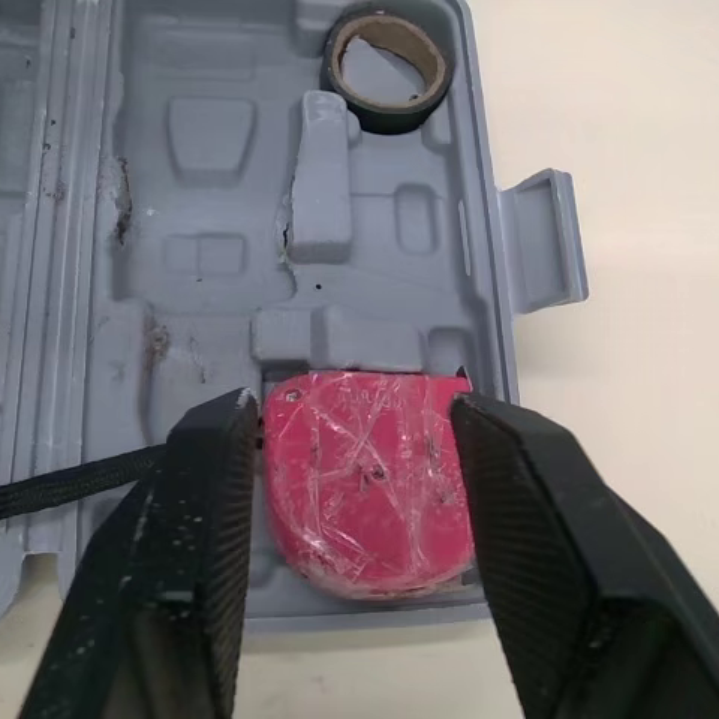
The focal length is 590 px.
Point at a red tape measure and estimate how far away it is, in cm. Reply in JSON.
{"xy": [363, 480], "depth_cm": 14.7}
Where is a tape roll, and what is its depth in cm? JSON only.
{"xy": [385, 62], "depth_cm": 20.0}
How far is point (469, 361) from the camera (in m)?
0.175
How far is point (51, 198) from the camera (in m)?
0.162
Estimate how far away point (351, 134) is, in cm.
18.8
